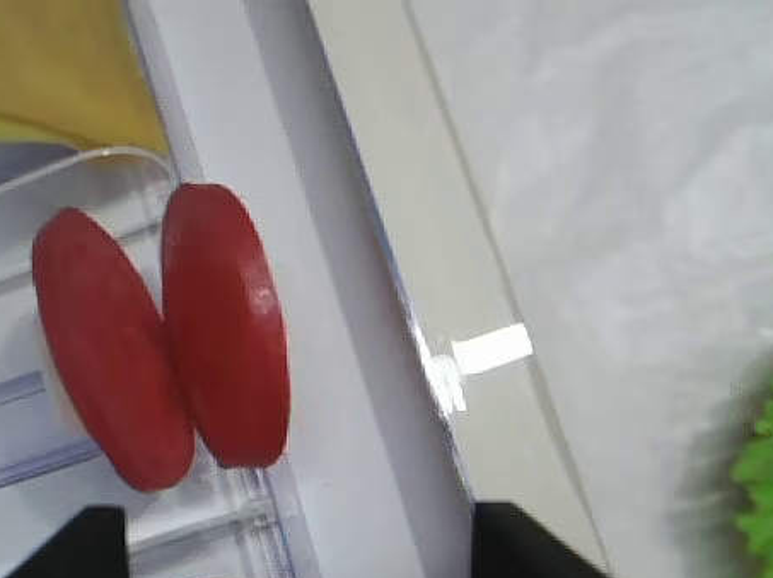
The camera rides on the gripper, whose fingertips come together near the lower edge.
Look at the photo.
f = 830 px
Distance from the jaw tips to the tomato slice at (96, 307) along the approach axis? Reply in plain English.
Around 0.117 m forward.
What horizontal-and-vertical displacement aligns the gripper with the tomato slice at (96, 307)? Reply in plain English.
0.054 m left and 0.003 m up should do it.
